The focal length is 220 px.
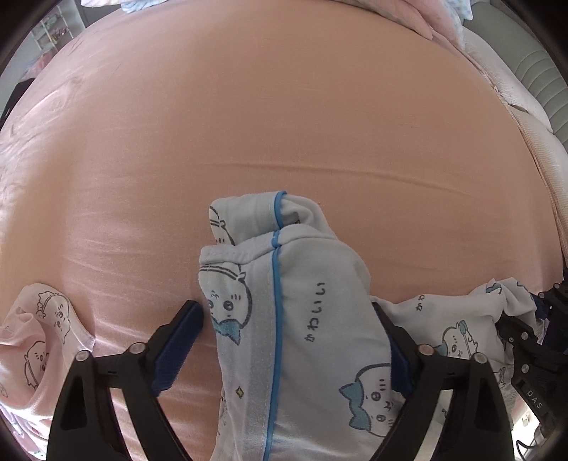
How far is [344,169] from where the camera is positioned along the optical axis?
0.461 feet

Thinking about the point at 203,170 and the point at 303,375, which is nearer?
the point at 303,375

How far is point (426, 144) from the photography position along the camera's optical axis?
0.153m

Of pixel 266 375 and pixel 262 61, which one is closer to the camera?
pixel 266 375

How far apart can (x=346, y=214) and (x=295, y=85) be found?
127 mm

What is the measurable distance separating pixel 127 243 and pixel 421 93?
1.062 feet

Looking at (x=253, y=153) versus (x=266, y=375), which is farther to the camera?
(x=253, y=153)

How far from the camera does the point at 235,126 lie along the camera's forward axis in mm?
144

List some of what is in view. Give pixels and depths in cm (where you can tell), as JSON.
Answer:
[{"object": "pink bed sheet", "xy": [284, 124], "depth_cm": 14.7}, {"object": "pink garment", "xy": [39, 337]}, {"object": "pale blue pyjama garment", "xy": [312, 312], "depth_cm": 7.4}]

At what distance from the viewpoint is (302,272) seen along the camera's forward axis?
0.077 metres

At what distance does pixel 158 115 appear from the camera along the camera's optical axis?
144mm

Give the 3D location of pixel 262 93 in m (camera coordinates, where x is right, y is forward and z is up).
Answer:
(-0.016, 0.154, 0.127)

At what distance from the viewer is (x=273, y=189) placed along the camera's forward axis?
0.439ft

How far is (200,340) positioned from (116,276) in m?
0.071

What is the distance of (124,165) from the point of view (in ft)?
0.435

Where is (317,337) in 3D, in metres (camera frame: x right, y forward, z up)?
(0.013, 0.072, -0.034)

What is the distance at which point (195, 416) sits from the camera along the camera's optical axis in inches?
3.96
